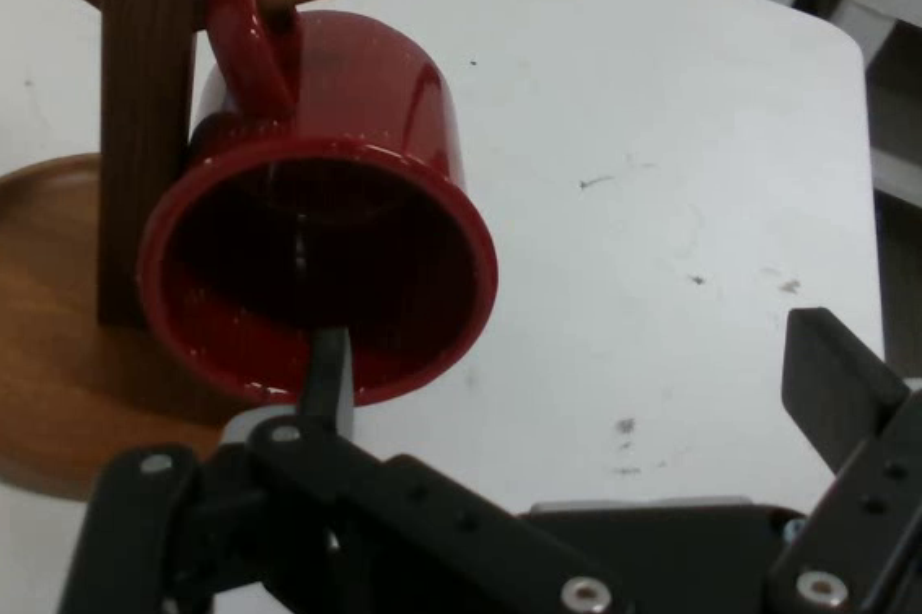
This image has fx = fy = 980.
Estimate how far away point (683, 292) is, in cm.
44.1
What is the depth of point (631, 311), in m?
0.424
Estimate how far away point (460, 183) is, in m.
0.262
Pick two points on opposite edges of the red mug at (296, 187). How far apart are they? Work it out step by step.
Physical size ≈ 8.2 cm
Opposite edges: (187, 161), (489, 235)
Size in pixels = √((489 − 187)² + (235 − 161)²) = 311 px
